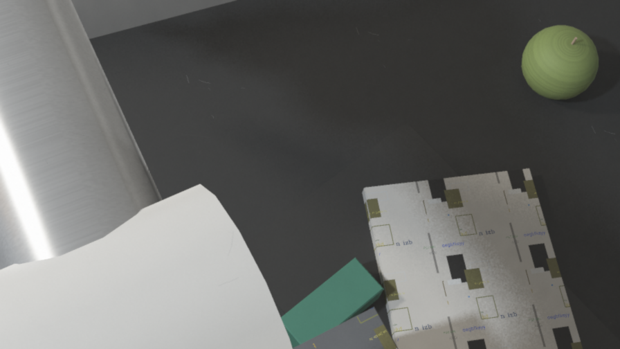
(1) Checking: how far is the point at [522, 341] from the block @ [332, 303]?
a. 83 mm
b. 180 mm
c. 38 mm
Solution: b
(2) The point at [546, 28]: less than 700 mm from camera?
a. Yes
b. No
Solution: b
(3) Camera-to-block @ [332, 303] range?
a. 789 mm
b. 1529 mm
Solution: a
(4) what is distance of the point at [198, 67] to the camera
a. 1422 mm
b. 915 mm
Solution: b
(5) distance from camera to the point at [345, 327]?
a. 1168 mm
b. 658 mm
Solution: b
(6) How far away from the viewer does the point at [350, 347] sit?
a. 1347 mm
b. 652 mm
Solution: b
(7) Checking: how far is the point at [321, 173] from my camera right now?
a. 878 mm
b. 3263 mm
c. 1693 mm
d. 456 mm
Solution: a
